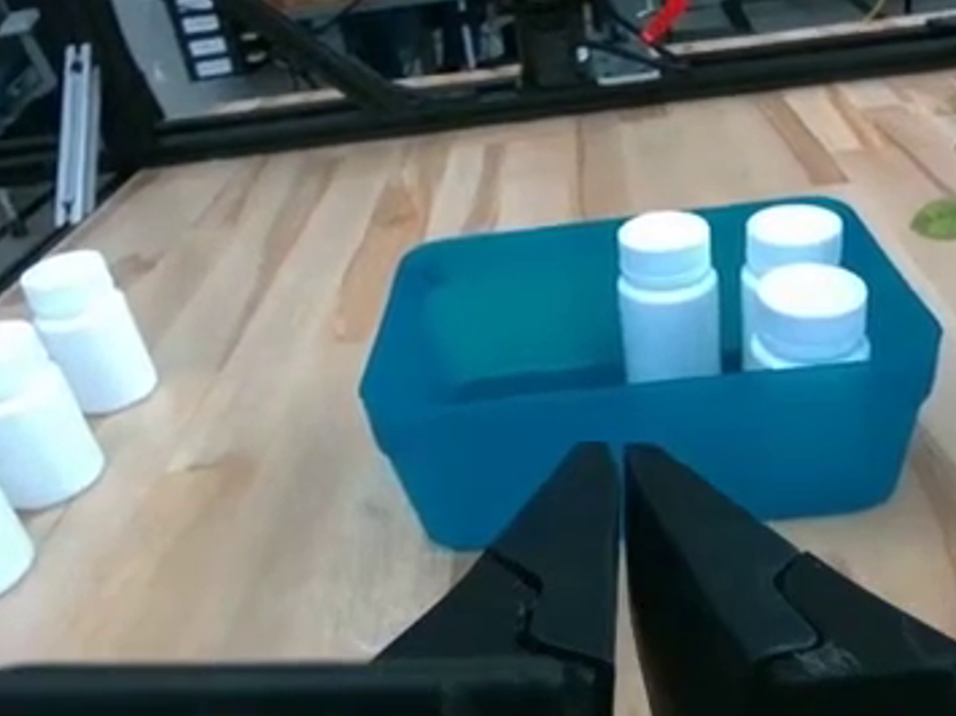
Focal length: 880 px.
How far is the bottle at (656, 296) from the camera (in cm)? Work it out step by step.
True span ≈ 3.8 cm
Endpoints: (620, 298), (717, 294)
Apparent span = √((717 − 620)² + (298 − 294)²) = 97 px
Distance = focal length × true span / apparent span = 880 × 3.8 / 97 = 34.5 cm
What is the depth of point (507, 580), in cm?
7.1
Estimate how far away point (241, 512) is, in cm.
34.8
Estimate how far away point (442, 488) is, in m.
0.29
